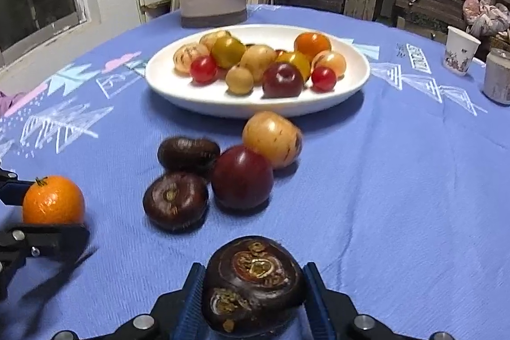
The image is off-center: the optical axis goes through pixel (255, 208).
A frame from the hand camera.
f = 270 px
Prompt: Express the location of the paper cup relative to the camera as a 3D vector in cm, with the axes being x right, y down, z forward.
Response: (38.2, -28.5, 33.0)

